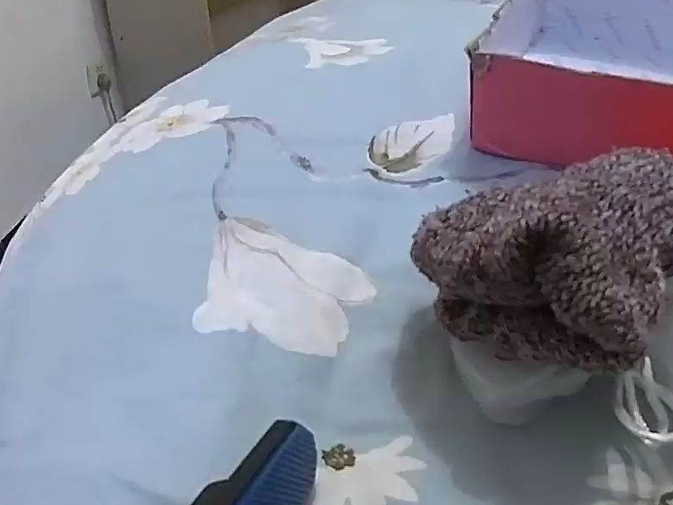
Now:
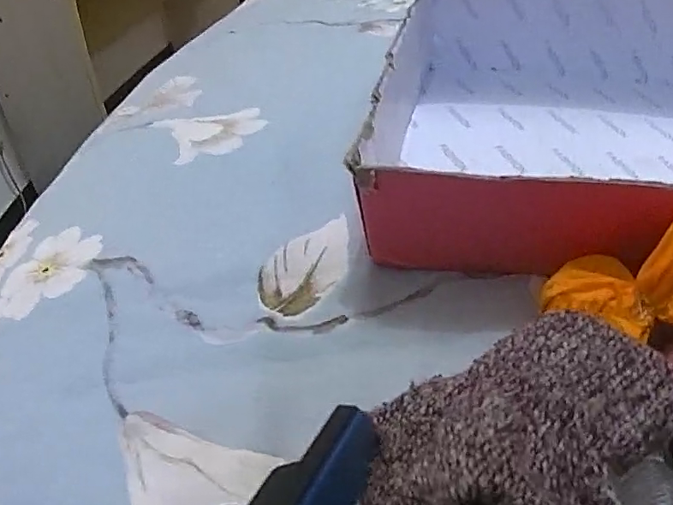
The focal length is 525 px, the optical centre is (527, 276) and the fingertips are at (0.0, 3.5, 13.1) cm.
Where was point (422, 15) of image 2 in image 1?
out of view
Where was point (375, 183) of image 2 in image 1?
[488, 66]
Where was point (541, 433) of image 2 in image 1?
[604, 217]
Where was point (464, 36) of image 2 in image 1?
[574, 6]
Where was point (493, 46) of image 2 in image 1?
[598, 19]
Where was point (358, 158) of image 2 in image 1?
[477, 46]
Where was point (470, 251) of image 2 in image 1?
[557, 147]
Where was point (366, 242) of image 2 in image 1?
[470, 131]
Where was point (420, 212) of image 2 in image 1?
[522, 101]
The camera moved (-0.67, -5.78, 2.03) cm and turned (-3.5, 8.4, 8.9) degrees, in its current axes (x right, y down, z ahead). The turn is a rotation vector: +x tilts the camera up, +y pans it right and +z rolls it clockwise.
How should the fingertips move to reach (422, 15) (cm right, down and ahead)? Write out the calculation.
Same point in image 1: out of view, so can't triangulate
Estimated depth ≈ 25.2 cm
Right of the camera ≈ -5.6 cm
Down from the camera ≈ -13.9 cm
From the fingertips = (right, down, depth) - fingertips = (-5.6, -13.9, 25.2) - (0.0, 3.5, 13.1) = (-5.6, -17.4, 12.1) cm
Would closing now pinch that exact spot? no
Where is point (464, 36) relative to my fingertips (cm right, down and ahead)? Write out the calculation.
Same point in image 1: (574, 6)
Lens distortion: too large to triangulate
Estimated depth ≈ 28.5 cm
Right of the camera ≈ -3.7 cm
Down from the camera ≈ -14.2 cm
From the fingertips = (right, down, depth) - fingertips = (-3.7, -14.2, 28.5) - (0.0, 3.5, 13.1) = (-3.7, -17.7, 15.4) cm
Would closing now pinch that exact spot? no
